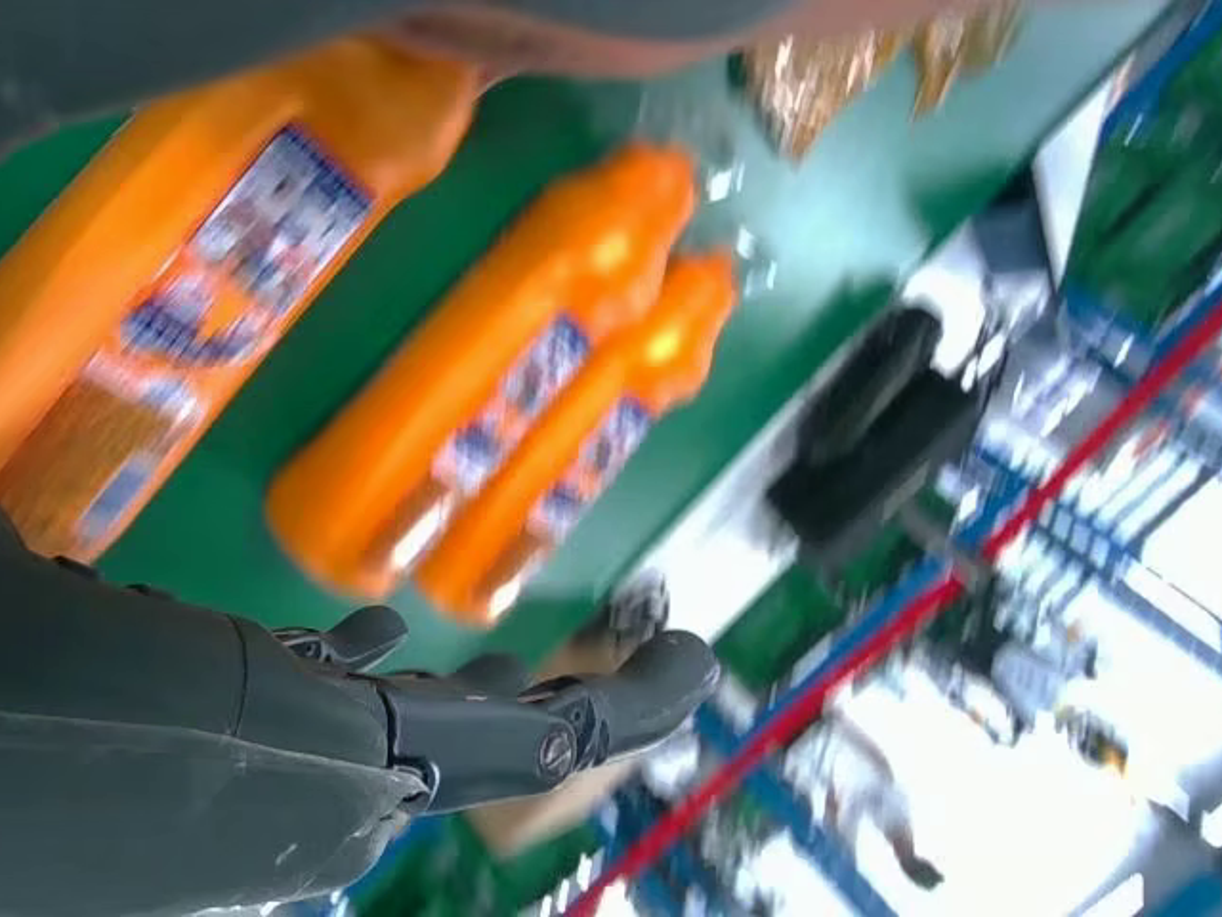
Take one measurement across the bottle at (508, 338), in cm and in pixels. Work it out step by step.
Real size: about 27.8 cm
Opposite edges: (303, 566), (678, 151)
Size in pixels = sqrt((678 - 303)^2 + (566 - 151)^2) = 559 px
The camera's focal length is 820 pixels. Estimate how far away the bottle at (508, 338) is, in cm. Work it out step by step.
Distance = focal length * real size / size in pixels = 820 * 27.8 / 559 = 40.8 cm
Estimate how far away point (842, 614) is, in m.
2.521
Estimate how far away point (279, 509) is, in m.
0.420
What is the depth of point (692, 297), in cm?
48.5
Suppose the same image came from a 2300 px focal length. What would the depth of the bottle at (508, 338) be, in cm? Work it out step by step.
Distance = focal length * real size / size in pixels = 2300 * 27.8 / 559 = 114.4 cm
